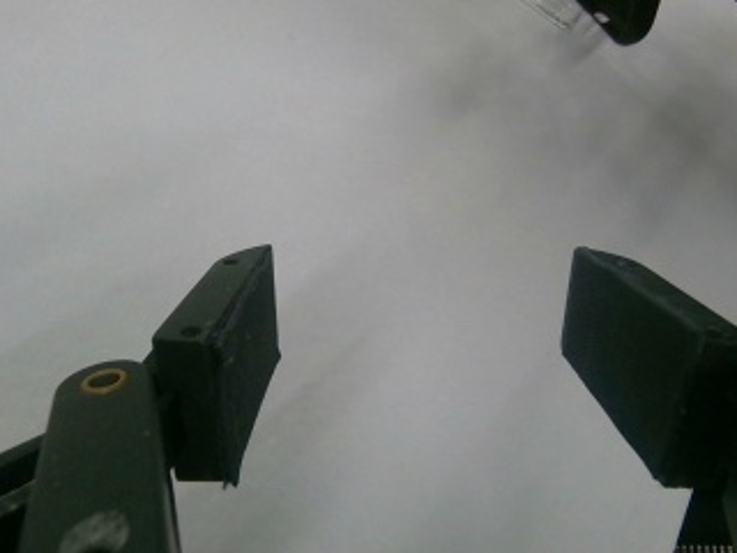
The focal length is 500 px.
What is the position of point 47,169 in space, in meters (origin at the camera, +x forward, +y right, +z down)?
(0.168, -0.108, -0.036)

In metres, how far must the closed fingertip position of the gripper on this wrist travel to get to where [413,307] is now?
0.07

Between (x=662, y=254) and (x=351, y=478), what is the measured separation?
18.8 centimetres

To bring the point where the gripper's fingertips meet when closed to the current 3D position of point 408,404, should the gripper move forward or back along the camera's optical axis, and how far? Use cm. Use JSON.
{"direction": "forward", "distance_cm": 5.3}

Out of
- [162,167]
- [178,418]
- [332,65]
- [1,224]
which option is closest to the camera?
[178,418]

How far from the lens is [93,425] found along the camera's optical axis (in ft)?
0.20

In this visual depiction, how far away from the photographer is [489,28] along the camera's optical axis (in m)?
0.30

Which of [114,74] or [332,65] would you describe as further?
[332,65]

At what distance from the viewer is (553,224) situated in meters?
0.23

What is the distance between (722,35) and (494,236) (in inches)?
13.12

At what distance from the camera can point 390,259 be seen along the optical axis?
192 millimetres

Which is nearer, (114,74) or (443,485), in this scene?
(443,485)

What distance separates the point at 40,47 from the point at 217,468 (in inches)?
7.71

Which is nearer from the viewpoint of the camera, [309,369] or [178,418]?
[178,418]

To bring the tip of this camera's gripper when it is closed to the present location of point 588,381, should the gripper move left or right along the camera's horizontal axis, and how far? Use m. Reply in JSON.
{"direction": "right", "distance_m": 0.033}

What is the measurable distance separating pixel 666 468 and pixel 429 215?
14.5 cm

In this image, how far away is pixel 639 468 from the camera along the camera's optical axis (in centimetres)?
17.8

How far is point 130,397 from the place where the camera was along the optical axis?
66mm

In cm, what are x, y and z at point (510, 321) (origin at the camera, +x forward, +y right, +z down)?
(19.4, 5.5, 1.7)

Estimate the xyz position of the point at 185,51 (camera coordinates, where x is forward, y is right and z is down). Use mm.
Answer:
(214, -79, -97)

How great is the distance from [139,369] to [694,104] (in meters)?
0.38

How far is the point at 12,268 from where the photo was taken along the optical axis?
0.15 metres

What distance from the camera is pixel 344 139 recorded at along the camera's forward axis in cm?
21.6

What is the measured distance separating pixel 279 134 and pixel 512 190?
10.8cm

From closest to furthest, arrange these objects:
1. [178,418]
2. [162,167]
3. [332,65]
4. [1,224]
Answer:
[178,418] → [1,224] → [162,167] → [332,65]

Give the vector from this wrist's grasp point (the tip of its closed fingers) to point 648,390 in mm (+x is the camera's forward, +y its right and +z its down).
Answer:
(-32, 35, 16)

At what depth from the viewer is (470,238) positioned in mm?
209
